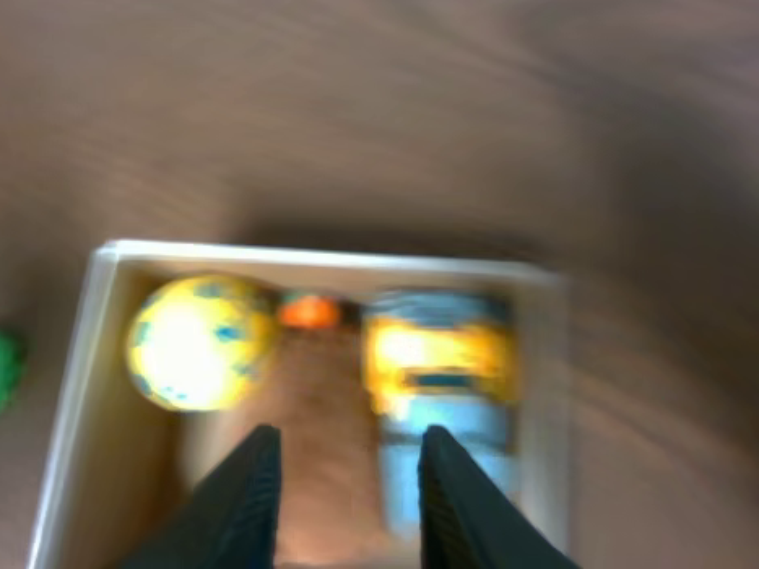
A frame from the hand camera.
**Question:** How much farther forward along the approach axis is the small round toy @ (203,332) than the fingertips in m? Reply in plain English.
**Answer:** The forward distance from the fingertips along the gripper's pointing direction to the small round toy @ (203,332) is 0.12 m.

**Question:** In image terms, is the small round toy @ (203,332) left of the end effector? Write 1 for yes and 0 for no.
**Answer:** 1

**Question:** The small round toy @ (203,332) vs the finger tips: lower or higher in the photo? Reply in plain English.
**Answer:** The small round toy @ (203,332) is higher in the photo.

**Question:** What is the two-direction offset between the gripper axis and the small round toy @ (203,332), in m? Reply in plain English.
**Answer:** The in-plane displacement from the gripper axis to the small round toy @ (203,332) amounts to 0.06 m to the left and 0.05 m down.

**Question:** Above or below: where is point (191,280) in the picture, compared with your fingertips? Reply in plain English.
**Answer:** Point (191,280) appears above the fingertips in the picture.

